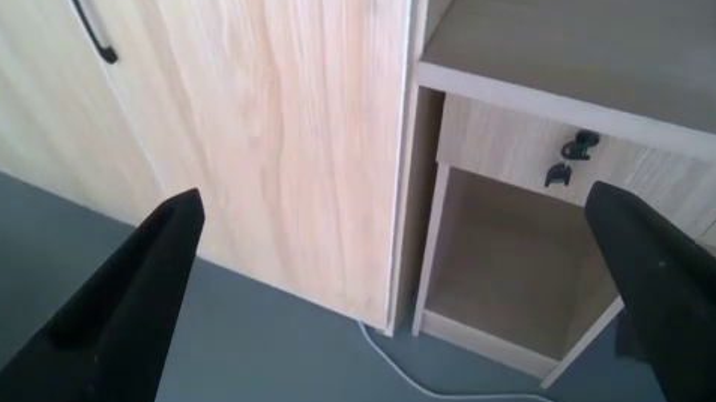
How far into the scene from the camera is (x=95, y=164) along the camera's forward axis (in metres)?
0.914

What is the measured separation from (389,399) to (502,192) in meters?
0.494

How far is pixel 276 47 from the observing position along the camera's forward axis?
0.538 m

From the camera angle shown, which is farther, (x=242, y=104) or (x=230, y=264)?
(x=230, y=264)

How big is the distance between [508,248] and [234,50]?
684 millimetres

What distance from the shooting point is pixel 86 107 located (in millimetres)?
778

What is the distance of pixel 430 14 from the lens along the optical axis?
479 mm

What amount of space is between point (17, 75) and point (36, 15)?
0.616ft

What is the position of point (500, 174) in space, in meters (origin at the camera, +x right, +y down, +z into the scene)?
(0.161, -0.029, 0.573)

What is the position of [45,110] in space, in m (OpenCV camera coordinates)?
(-0.524, -0.152, 0.842)

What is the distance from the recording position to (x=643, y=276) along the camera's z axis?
109 millimetres

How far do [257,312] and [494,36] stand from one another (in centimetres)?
76.4

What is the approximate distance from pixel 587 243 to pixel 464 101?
64.1 centimetres

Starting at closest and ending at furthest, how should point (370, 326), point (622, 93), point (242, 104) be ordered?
1. point (622, 93)
2. point (242, 104)
3. point (370, 326)

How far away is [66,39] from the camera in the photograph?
26.44 inches

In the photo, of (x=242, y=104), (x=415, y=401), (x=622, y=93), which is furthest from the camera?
(x=415, y=401)

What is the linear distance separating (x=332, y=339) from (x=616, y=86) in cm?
74.0

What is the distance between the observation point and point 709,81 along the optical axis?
47.5 centimetres

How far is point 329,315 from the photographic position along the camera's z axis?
1060 mm

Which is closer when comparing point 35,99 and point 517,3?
point 517,3

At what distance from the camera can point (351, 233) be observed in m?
0.747

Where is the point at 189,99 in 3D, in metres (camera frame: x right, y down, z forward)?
(-0.219, -0.131, 0.658)
